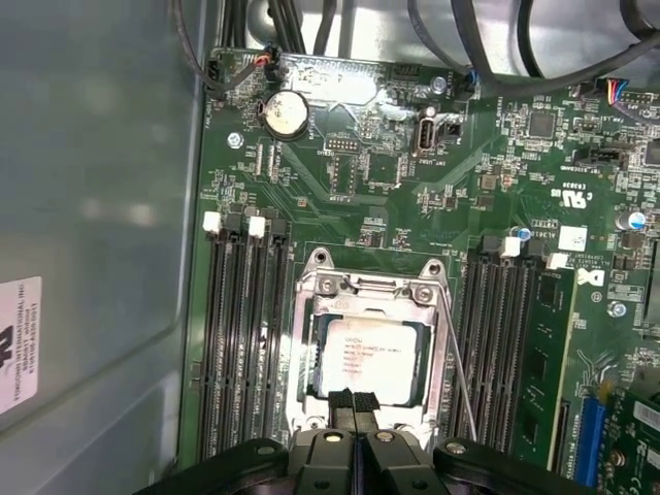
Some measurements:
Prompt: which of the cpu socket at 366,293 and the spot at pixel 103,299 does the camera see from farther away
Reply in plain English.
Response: That's the cpu socket at 366,293.

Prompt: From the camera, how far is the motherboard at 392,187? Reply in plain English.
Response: I'd say 20.0 centimeters.

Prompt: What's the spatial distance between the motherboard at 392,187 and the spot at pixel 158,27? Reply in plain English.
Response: That's roughly 11.8 centimeters.

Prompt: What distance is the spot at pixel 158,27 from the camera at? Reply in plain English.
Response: 14.6 centimeters or so.

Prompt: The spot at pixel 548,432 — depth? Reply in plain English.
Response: About 17.5 centimeters.

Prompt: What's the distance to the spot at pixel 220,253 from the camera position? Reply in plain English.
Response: I'd say 19.9 centimeters.

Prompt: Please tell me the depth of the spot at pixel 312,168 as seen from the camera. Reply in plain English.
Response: 20.0 centimeters or so.

